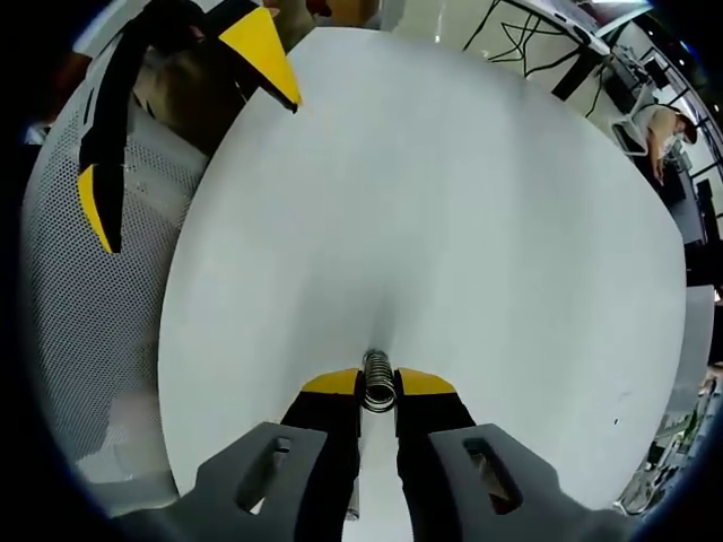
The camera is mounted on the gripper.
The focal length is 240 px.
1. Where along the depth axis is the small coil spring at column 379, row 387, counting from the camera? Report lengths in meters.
0.102 m
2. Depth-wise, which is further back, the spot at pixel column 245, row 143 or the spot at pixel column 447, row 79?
The spot at pixel column 447, row 79
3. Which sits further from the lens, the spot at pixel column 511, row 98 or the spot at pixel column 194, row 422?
The spot at pixel column 511, row 98
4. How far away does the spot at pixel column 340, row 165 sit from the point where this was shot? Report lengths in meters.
0.175 m
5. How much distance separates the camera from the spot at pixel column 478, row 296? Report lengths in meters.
0.163 m
